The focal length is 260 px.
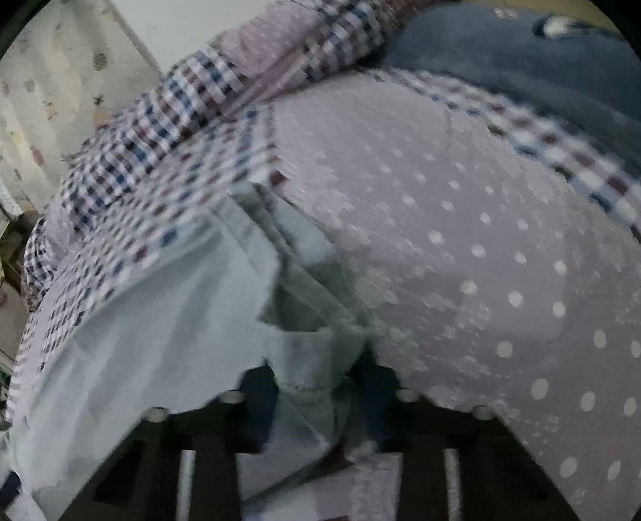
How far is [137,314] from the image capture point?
7.30 inches

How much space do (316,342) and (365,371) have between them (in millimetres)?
24

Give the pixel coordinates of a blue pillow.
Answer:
[513, 59]

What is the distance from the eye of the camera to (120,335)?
0.575ft

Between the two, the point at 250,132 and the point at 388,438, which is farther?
the point at 250,132

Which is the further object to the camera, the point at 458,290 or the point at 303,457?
the point at 458,290

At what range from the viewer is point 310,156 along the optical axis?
0.911 ft

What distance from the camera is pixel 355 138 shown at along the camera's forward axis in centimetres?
27.6

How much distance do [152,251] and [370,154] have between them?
0.913 feet

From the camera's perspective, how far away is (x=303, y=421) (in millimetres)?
107

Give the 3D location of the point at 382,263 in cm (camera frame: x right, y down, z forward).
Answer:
(4.0, 0.1, 16.6)

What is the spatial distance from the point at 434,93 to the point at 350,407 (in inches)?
17.22

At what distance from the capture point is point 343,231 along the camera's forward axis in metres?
0.19

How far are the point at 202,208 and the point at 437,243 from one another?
264 mm

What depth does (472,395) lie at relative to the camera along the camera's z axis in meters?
0.10

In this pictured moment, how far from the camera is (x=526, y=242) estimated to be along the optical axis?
0.450 feet

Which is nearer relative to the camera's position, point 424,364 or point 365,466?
point 365,466

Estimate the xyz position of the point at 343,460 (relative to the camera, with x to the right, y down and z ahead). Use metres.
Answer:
(0.011, 0.096, 0.098)
